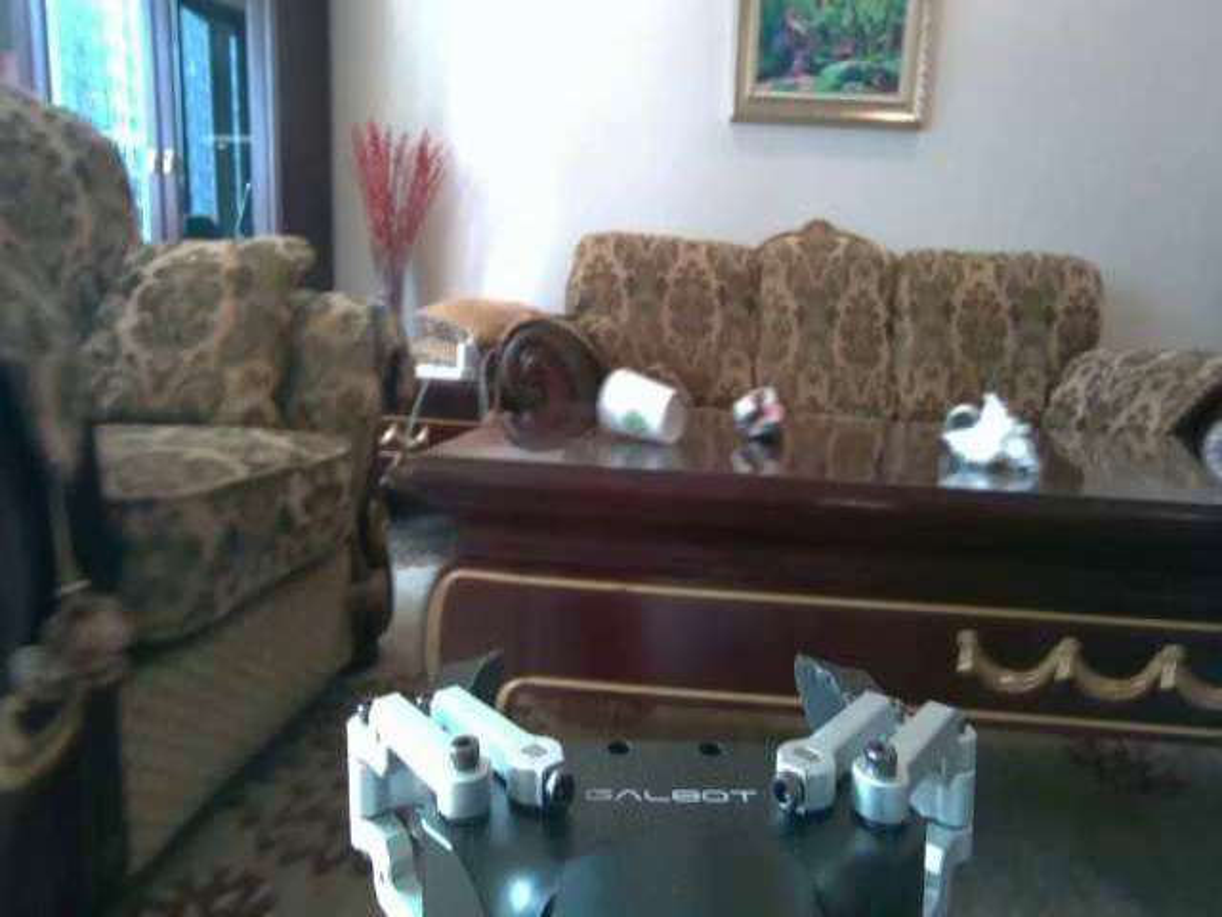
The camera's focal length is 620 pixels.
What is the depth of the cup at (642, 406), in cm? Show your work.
Physical size ≈ 11.7 cm
Opposite edges: (600, 396), (686, 418)
Size in pixels = √((686 − 600)² + (418 − 396)²) = 89 px
Depth = focal length × physical size / size in pixels = 620 × 11.7 / 89 = 81.5 cm
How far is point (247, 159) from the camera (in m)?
2.455
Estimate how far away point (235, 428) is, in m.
1.192
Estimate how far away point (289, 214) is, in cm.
249.8
